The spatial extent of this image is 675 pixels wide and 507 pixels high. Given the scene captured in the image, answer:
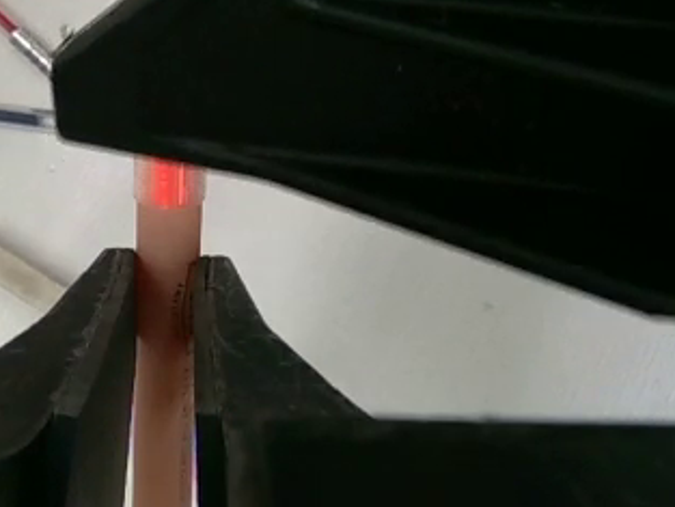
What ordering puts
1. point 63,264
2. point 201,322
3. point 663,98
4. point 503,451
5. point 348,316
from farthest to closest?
point 348,316 → point 63,264 → point 201,322 → point 663,98 → point 503,451

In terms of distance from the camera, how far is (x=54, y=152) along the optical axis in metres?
0.317

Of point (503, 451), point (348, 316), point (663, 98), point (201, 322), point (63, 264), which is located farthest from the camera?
point (348, 316)

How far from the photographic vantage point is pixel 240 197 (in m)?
0.335

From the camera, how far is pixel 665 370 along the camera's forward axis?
1.236ft

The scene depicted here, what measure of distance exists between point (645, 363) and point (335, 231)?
5.49 inches

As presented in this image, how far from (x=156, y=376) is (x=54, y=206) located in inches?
7.54

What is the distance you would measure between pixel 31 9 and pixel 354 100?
26.9cm

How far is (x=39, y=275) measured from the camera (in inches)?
11.59

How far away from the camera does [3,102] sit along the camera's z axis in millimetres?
313

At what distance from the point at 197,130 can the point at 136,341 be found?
2.13 inches

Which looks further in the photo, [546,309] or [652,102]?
[546,309]

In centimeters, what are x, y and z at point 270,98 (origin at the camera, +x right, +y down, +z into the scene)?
(-0.8, -1.8, 9.6)

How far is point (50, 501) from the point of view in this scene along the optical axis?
67mm

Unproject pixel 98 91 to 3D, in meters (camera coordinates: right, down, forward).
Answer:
(-0.029, -0.019, 0.097)

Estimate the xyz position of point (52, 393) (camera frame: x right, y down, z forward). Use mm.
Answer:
(-29, 14, 83)

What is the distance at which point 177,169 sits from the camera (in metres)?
0.132

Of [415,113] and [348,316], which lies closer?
[415,113]

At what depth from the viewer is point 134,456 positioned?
15.1 cm

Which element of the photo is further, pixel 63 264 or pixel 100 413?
pixel 63 264

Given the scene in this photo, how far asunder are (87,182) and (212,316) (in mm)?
226

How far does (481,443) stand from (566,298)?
34.3 cm

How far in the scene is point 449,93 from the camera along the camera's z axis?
0.303ft
